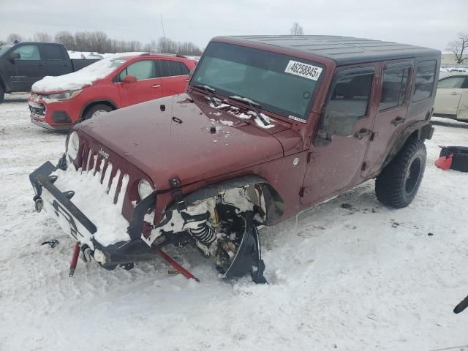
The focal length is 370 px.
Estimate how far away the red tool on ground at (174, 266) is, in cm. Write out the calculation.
Opposite edges: (155, 247), (198, 282)
Real size ~ 45.3 cm
Size in the image = sqrt((198 - 155)**2 + (282 - 247)**2) = 55 px
Distance = focal length * real size / size in the image = 370 * 45.3 / 55 = 304.7 cm
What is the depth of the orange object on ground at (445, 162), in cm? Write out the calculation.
Opposite edges: (435, 162), (452, 162)
Real size ~ 29.5 cm
Size in the image = 452 - 435 = 17 px
Distance = focal length * real size / size in the image = 370 * 29.5 / 17 = 642.1 cm
